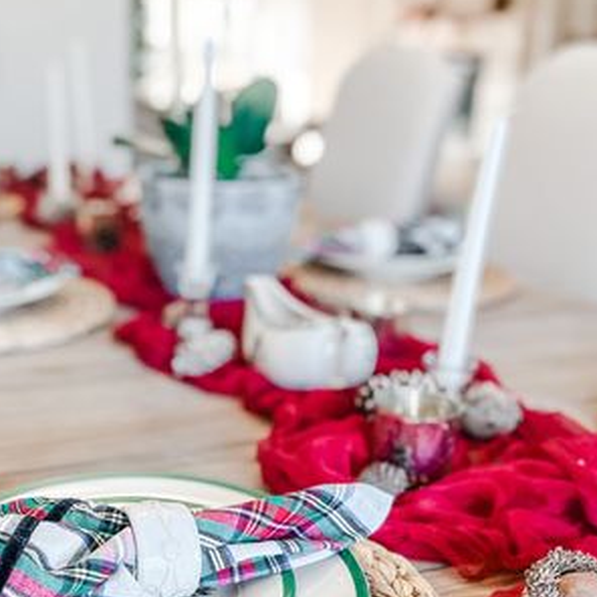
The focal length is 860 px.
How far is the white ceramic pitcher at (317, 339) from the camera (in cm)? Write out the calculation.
Endpoints: (243, 304), (375, 369)
Real size ≈ 12.8 cm
Apparent size = √((375 − 243)² + (369 − 304)²) = 147 px
Depth = focal length × real size ÷ apparent size = 860 × 12.8 ÷ 147 = 74.9 cm
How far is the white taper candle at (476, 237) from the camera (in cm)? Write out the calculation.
Endpoints: (495, 120), (451, 392)
Real size ≈ 22.1 cm
Apparent size = √((495 − 451)² + (392 − 120)²) = 276 px
Depth = focal length × real size ÷ apparent size = 860 × 22.1 ÷ 276 = 68.9 cm
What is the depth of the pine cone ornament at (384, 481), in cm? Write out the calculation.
Endpoints: (365, 467), (409, 487)
Real size ≈ 3.3 cm
Apparent size = √((409 − 365)² + (487 − 467)²) = 48 px
Depth = focal length × real size ÷ apparent size = 860 × 3.3 ÷ 48 = 59.1 cm
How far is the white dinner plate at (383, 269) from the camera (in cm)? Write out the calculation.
Endpoints: (311, 262), (455, 264)
Real size ≈ 18.8 cm
Apparent size = √((455 − 311)² + (264 − 262)²) = 144 px
Depth = focal length × real size ÷ apparent size = 860 × 18.8 ÷ 144 = 112.3 cm
